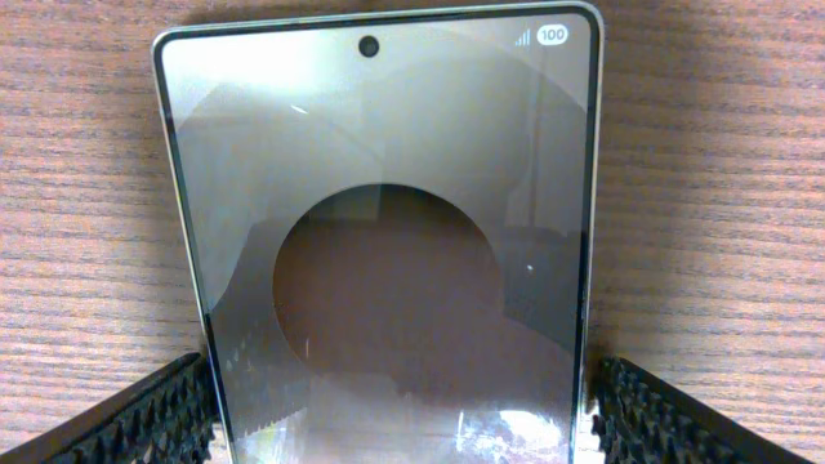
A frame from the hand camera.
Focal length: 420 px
The camera sees the phone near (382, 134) at a depth of 3 inches.
The planar move that aligns the end effector with the phone is 0 inches left and 2 inches up.
